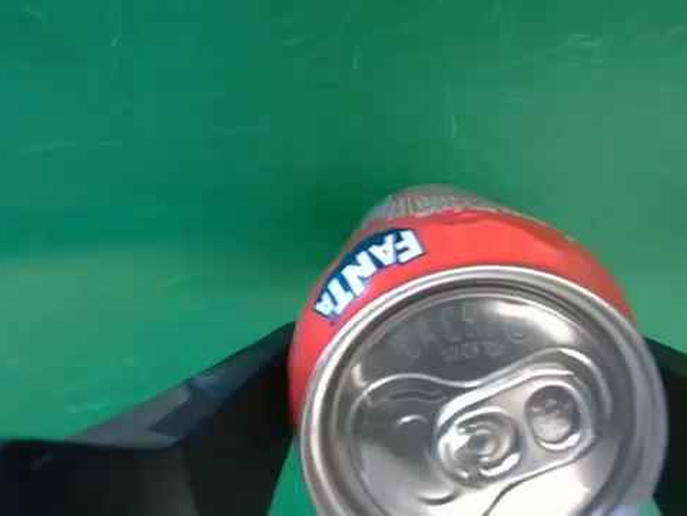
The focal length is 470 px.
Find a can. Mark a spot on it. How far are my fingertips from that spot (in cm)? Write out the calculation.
Where the fingertips would meet: at (455, 344), depth: about 11.0 cm
Can: at (480, 402), depth: about 7.3 cm
Forward = object depth - fingertip depth = 7.3 - 11.0 = -3.7 cm
Right of the fingertips: about 0.1 cm
Down from the fingertips: about 0.3 cm
Straight-line distance = sqrt(forward^2 + right^2 + down^2) = sqrt((-3.7)^2 + 0.1^2 + 0.3^2) = 3.7 cm
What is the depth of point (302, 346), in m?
0.079
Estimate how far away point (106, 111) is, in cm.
17.1
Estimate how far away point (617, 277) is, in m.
0.191
